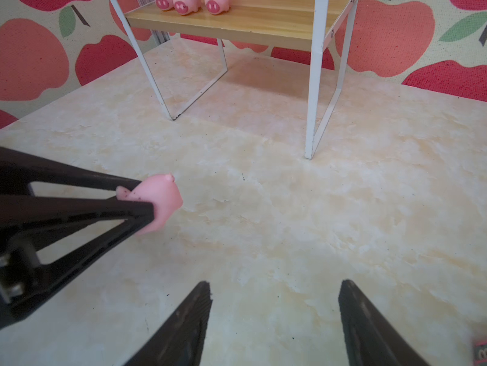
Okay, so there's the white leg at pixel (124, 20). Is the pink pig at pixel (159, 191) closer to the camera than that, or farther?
closer
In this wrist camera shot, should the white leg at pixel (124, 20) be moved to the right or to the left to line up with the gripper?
right
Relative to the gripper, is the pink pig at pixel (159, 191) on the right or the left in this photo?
left
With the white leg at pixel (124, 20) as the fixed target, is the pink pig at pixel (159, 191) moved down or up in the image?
up
